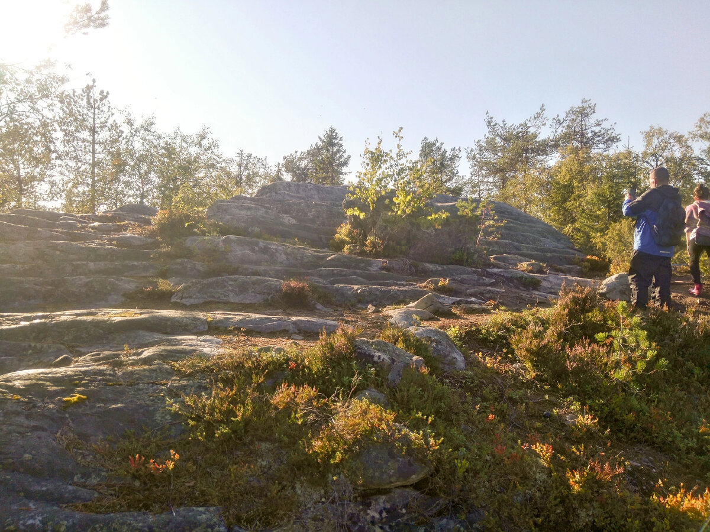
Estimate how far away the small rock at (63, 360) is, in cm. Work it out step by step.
Opposite edges: (52, 362), (73, 359)
Actual span ≈ 32.6 cm
Span in the image = √((73 − 52)² + (362 − 359)²) = 21 px
Focal length ≈ 370 px
Depth = focal length × actual span / span in the image = 370 × 32.6 / 21 = 574.4 cm
